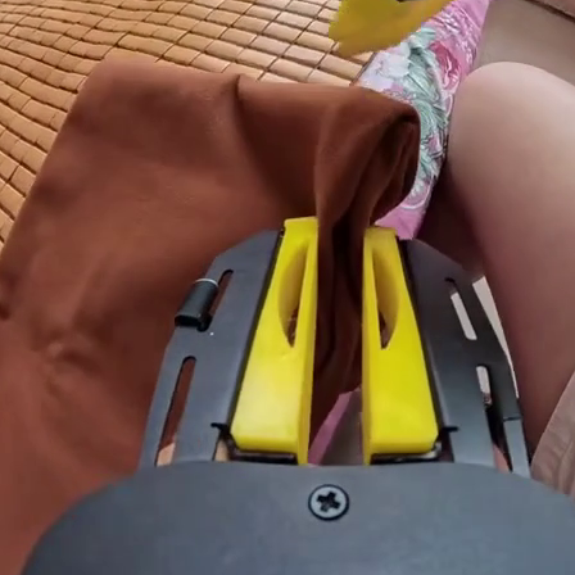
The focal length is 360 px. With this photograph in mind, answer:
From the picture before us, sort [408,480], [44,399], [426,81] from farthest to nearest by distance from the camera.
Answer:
[426,81], [44,399], [408,480]

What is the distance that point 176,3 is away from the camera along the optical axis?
357mm

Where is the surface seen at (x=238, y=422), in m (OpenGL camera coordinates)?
(-0.010, -0.027, -0.071)

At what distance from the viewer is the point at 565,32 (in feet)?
3.149

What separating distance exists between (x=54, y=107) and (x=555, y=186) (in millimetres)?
501

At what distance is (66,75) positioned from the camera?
0.351m

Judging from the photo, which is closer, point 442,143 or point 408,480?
point 408,480

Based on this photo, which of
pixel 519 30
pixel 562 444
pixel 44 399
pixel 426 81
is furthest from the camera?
pixel 519 30

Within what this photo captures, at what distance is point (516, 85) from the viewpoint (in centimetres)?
24.1

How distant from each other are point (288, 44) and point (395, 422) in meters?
0.370

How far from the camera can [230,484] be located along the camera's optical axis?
56 mm

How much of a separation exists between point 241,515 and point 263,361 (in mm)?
35

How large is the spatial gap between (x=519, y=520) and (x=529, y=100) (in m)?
0.309

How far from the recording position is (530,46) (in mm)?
960

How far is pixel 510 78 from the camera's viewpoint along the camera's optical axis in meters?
0.249

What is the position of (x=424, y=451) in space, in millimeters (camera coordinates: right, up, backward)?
(25, -33, -64)

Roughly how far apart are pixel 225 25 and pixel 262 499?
43.4 cm

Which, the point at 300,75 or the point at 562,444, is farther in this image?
the point at 300,75

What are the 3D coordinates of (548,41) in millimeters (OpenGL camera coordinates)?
(1033, 952, -959)

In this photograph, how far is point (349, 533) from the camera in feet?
0.159

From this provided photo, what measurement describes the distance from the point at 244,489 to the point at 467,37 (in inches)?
19.10

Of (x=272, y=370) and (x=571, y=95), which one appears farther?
(x=571, y=95)

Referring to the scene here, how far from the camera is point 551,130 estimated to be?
0.205 m
